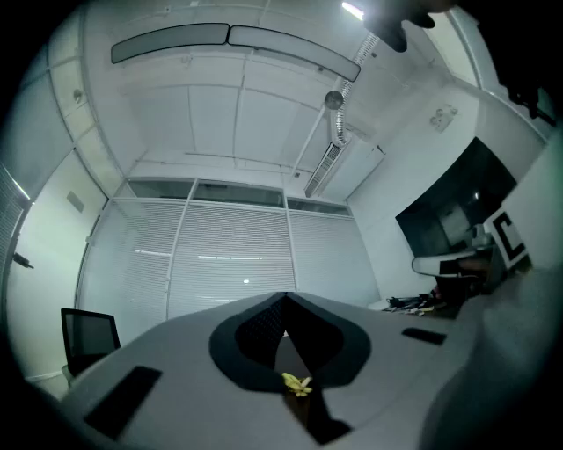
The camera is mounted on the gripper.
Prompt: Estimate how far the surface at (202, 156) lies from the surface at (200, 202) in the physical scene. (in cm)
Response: 105.4

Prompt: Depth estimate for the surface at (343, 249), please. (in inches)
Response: 71.3

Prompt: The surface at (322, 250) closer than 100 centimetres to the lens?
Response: No

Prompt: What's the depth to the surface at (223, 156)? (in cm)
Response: 204.1

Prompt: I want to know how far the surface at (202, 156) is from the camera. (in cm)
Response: 191.7

